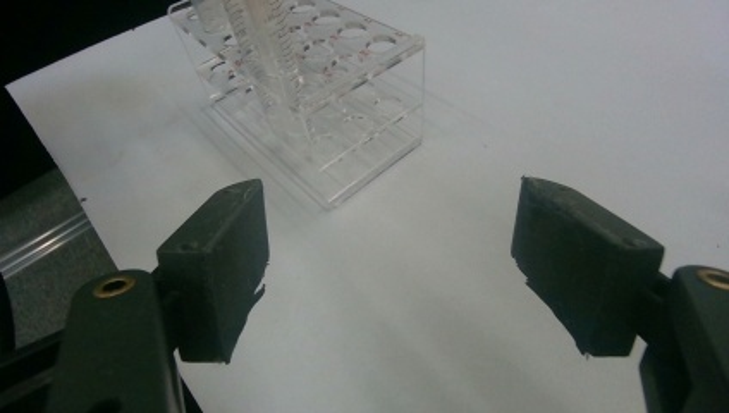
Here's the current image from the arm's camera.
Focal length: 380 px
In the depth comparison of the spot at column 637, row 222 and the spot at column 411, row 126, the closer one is the spot at column 637, row 222.
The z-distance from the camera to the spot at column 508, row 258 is 19 cm.
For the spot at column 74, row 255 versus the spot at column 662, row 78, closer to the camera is the spot at column 662, row 78.
